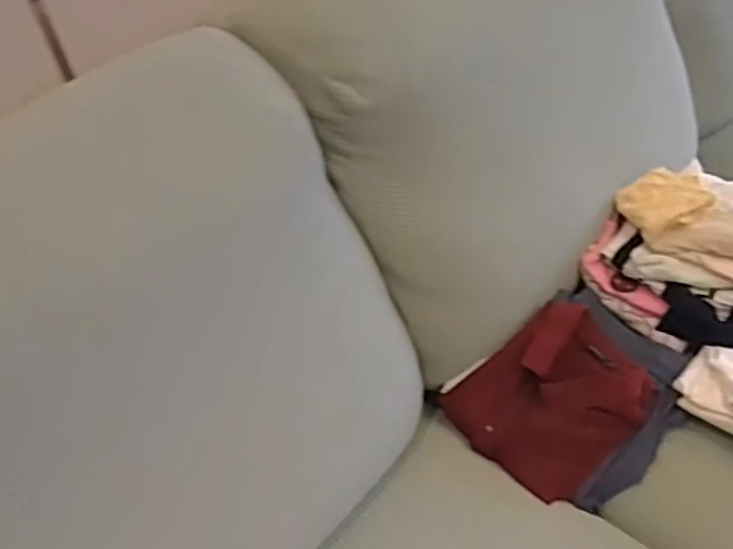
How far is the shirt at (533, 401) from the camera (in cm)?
100.7
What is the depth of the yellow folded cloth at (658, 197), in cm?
107.3
